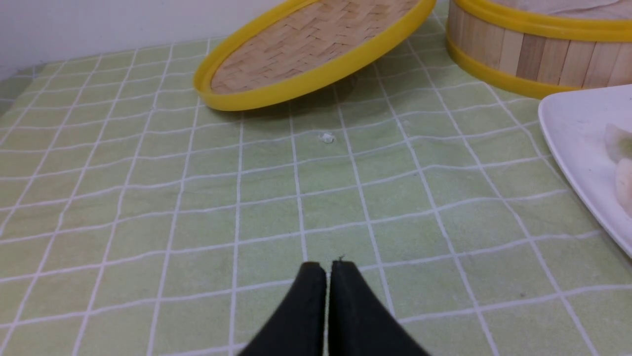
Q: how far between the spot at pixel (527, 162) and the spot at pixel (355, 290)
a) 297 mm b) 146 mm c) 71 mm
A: a
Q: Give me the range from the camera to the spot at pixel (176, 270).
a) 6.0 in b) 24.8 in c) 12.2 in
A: c
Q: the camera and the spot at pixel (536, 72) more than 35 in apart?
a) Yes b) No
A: b
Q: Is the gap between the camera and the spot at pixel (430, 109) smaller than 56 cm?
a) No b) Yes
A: b
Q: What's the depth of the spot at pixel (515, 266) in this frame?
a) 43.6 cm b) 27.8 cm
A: b
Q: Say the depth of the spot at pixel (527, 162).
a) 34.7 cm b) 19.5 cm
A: a
